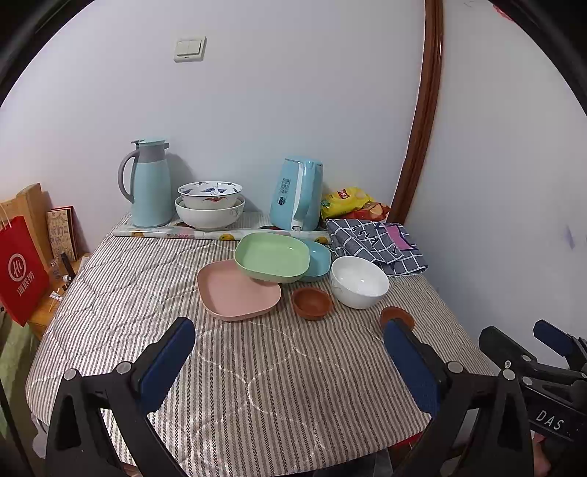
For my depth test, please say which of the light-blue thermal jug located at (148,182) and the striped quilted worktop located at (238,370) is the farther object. The light-blue thermal jug
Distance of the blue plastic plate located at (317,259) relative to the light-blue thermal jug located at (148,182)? 0.481 m
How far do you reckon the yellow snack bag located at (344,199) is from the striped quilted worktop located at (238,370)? 0.575 m
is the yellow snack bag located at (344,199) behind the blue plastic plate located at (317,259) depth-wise Yes
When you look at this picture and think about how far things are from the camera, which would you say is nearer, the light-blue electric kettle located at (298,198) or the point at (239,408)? The point at (239,408)
